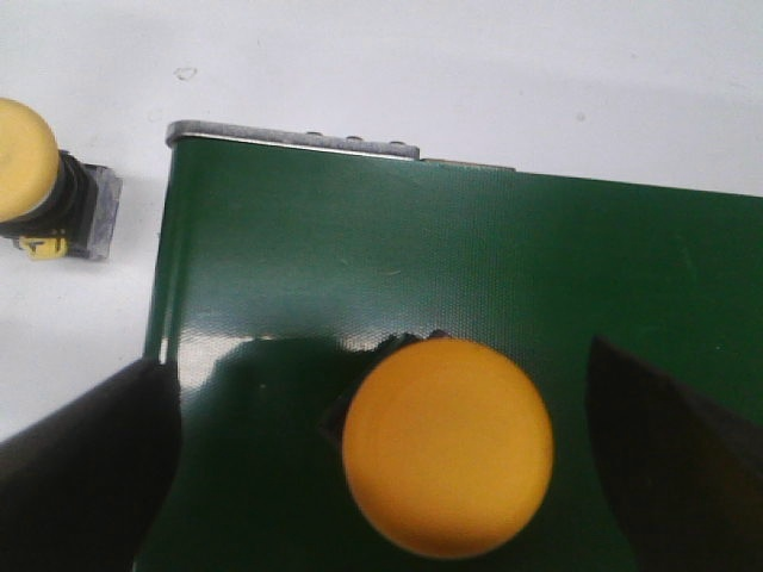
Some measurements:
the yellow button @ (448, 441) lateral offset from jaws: right by 1.1 cm
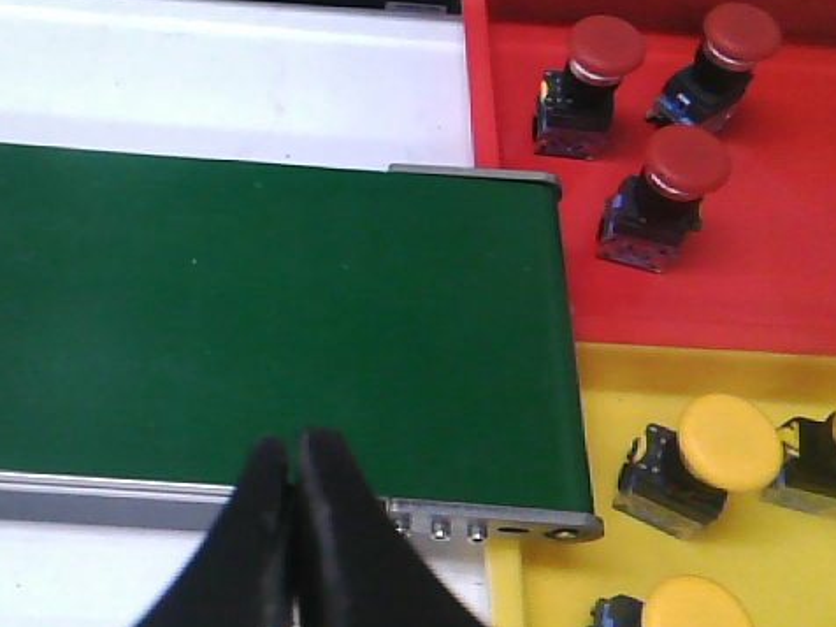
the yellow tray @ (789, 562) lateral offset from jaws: right by 21.2 cm
